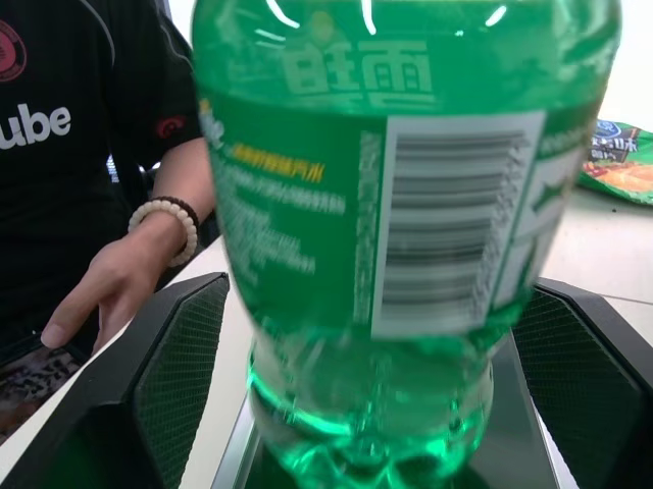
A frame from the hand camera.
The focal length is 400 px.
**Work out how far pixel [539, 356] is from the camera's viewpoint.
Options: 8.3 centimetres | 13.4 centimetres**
8.3 centimetres

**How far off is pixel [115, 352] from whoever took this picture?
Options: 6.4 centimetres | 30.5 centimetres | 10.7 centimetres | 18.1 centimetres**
6.4 centimetres

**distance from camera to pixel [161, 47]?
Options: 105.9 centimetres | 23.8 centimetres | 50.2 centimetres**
50.2 centimetres

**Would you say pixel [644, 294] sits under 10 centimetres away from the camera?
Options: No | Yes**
No

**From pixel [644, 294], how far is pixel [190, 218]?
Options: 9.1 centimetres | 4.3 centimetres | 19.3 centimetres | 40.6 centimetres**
40.6 centimetres

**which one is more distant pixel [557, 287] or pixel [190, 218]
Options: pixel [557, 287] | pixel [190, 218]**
pixel [190, 218]

